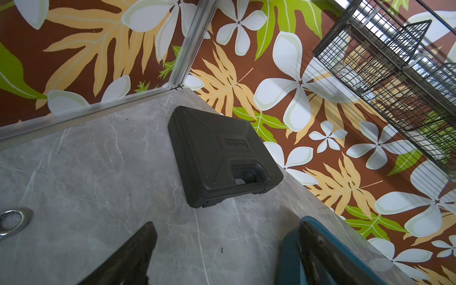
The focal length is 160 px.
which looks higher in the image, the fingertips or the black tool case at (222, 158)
the black tool case at (222, 158)
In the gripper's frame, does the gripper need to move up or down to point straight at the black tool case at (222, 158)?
down
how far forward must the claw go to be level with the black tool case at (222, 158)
18.2 cm
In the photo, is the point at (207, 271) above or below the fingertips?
below
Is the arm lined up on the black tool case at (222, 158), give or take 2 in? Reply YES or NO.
NO
